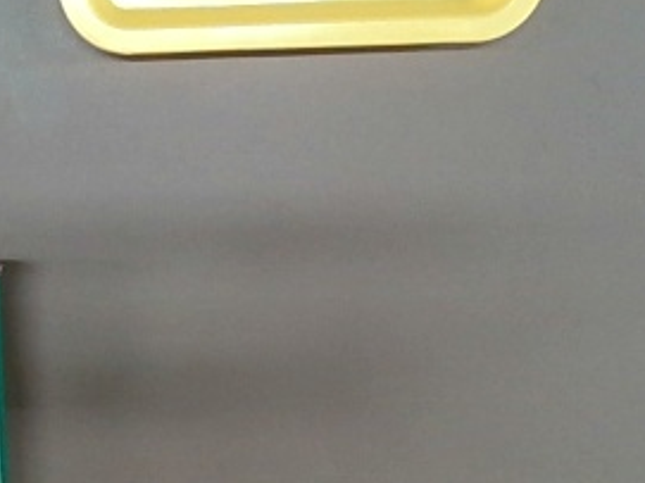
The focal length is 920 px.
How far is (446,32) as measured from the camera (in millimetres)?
537

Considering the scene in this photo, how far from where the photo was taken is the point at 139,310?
1.812ft

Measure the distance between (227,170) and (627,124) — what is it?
237 millimetres

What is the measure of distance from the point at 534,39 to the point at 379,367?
0.21 m

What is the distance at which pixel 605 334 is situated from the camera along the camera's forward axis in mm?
605

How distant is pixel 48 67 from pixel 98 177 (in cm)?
6.9

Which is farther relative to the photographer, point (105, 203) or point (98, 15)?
point (105, 203)

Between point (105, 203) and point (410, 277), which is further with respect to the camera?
point (410, 277)

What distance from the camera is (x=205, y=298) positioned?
1.829 ft

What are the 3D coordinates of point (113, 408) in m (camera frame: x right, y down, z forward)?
(-0.131, 0.104, 0.560)

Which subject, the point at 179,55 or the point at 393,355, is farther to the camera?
the point at 393,355

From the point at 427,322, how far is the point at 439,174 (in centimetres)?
9.1

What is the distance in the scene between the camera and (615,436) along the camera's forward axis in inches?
24.39

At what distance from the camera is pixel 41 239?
0.53 meters

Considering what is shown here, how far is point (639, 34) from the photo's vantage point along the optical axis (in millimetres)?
573

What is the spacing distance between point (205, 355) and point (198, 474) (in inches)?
3.14

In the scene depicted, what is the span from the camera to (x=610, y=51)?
57.2 cm

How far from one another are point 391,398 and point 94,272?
202mm

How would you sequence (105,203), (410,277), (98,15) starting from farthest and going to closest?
(410,277) → (105,203) → (98,15)

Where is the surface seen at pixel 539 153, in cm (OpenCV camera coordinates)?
(12.5, -5.1, 57.6)

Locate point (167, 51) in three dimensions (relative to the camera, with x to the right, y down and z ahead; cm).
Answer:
(-8.6, -10.6, 51.2)

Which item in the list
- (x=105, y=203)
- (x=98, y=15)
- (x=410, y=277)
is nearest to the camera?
(x=98, y=15)

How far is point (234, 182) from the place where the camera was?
548 mm
